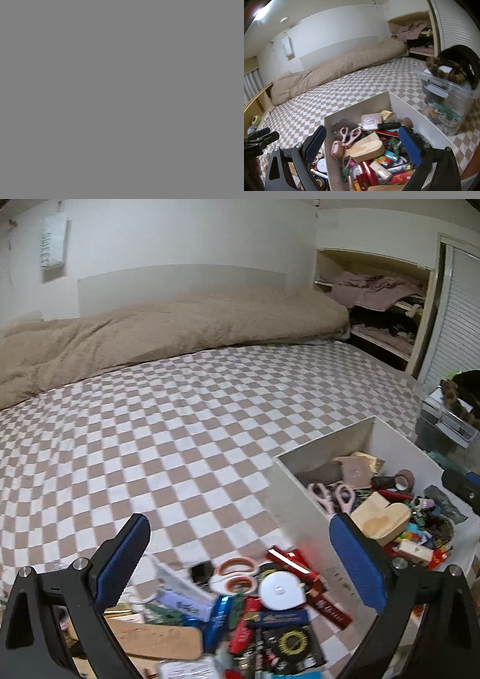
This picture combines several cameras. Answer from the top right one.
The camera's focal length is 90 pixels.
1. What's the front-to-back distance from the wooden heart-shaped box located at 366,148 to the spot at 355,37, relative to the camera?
Depth difference is 0.825 metres.
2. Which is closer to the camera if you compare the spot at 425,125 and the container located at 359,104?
The spot at 425,125 is closest.
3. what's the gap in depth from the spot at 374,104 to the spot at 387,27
My estimate is 0.696 metres.
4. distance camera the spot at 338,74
Depth: 0.897 metres.
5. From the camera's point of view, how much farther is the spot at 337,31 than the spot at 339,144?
Estimated 0.679 metres.
